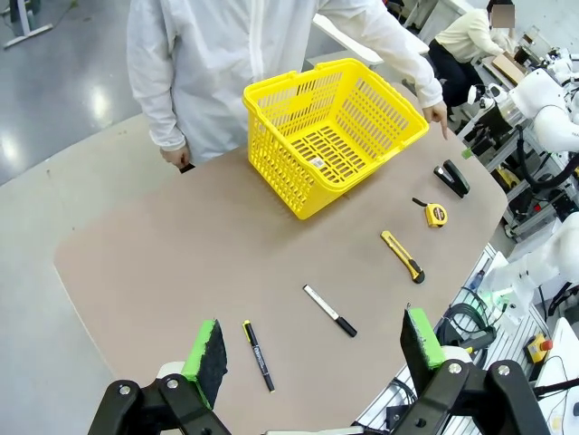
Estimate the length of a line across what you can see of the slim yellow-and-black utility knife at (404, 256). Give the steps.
True size ≈ 14.3 cm
Edges: (385, 230), (422, 281)
Apparent size = √((422 − 385)² + (281 − 230)²) = 63 px
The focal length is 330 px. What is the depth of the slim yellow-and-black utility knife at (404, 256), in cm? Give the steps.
Depth = focal length × true size ÷ apparent size = 330 × 14.3 ÷ 63 = 74.9 cm
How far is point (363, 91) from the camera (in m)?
0.73
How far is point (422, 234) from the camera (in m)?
0.76
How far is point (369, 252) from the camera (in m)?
0.70
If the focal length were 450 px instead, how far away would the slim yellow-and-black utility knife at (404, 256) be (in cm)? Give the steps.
Depth = focal length × true size ÷ apparent size = 450 × 14.3 ÷ 63 = 102.1 cm
